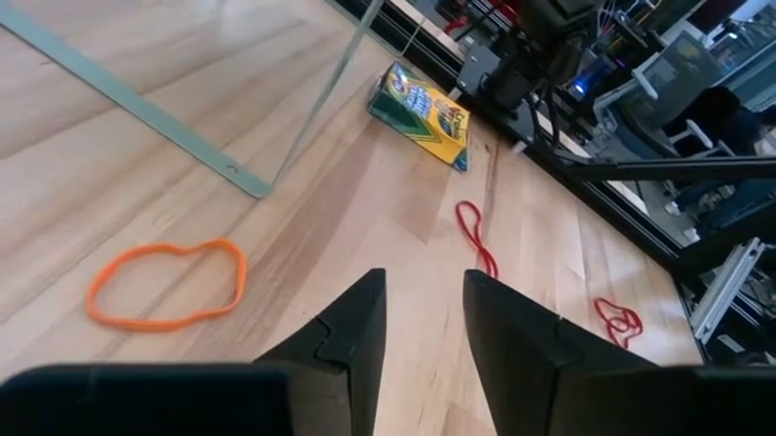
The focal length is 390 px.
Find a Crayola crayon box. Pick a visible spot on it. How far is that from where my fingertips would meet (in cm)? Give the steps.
Where the fingertips would meet: at (427, 290), depth: about 11.0 cm
Crayola crayon box: at (414, 108), depth: about 37.6 cm
Ahead = object depth - fingertip depth = 37.6 - 11.0 = 26.6 cm
Right of the fingertips: about 1.2 cm
Down from the fingertips: about -12.8 cm
Distance = sqrt(ahead^2 + right^2 + down^2) = sqrt(26.6^2 + 1.2^2 + (-12.8)^2) = 29.5 cm
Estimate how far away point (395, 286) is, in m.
0.261
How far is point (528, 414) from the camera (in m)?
0.068
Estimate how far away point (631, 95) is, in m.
2.742
